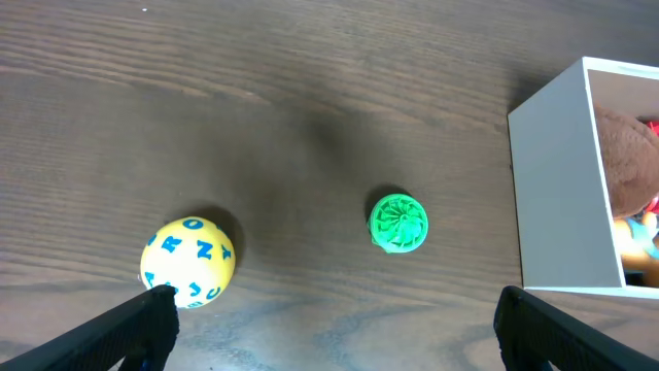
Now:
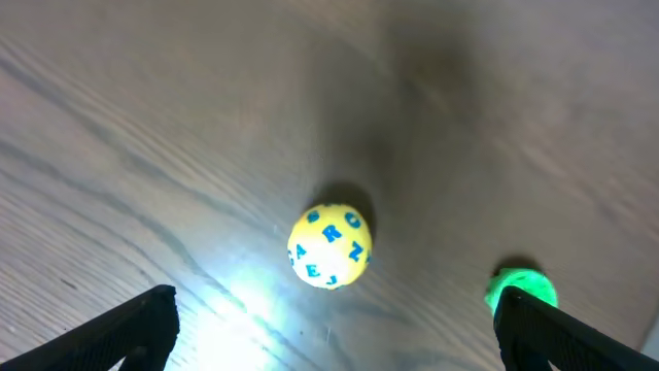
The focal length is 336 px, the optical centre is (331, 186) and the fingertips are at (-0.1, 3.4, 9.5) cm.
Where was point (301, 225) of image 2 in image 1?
[144, 253]
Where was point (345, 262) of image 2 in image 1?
[199, 265]
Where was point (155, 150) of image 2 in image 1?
out of view
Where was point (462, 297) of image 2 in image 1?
[353, 251]
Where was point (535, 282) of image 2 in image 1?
[398, 202]
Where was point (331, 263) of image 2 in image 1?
[184, 272]
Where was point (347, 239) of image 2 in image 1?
[189, 241]
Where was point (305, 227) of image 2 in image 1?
[145, 252]
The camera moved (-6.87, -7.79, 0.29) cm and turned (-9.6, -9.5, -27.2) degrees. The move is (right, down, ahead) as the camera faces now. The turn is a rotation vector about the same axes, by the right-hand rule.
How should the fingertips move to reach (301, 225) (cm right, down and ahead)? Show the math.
Same point in image 1: (144, 253)
Lens distortion: small
Without the rotation = (144, 253) rotated by (9.6, 9.5, 27.2) degrees = (213, 122)
Shift in y = 122 − 225 = -103 px
Pixels from centre = 122 − 186 = -64 px
Depth = (focal length × move down − pixels from centre × move ahead) ÷ shift = (336 × (-7.79) − (-64) × 0.29) ÷ (-103) = (-2617.44 − (-18.56)) ÷ (-103) = -2598.88 ÷ (-103) = 25.2 cm
Right of the camera = (x − centre x) × depth ÷ focal length = (301 − 331) × 25.2 ÷ 336 = -2.2 cm
Down from the camera = (y − centre y) × depth ÷ focal length = (225 − 186) × 25.2 ÷ 336 = 2.9 cm
From the fingertips = (right, down, depth) − fingertips = (-2.2, 2.9, 25.2) − (-0.1, 3.4, 9.5) = (-2.1, -0.5, 15.7) cm
Is that point where the fingertips would close? no
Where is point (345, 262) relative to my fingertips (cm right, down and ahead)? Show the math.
Same point in image 1: (199, 265)
Lens distortion: small
Without the rotation = (199, 265) rotated by (9.6, 9.5, 27.2) degrees = (252, 155)
Shift in y = 155 − 262 = -107 px
Pixels from centre = 155 − 186 = -31 px
Depth = (focal length × move down − pixels from centre × move ahead) ÷ shift = (336 × (-7.79) − (-31) × 0.29) ÷ (-107) = (-2617.44 − (-8.99)) ÷ (-107) = -2608.45 ÷ (-107) = 24.4 cm
Right of the camera = (x − centre x) × depth ÷ focal length = (345 − 331) × 24.4 ÷ 336 = 1.0 cm
Down from the camera = (y − centre y) × depth ÷ focal length = (262 − 186) × 24.4 ÷ 336 = 5.5 cm
From the fingertips = (right, down, depth) − fingertips = (1.0, 5.5, 24.4) − (-0.1, 3.4, 9.5) = (1.1, 2.1, 14.9) cm
Is that point where the fingertips would close? no
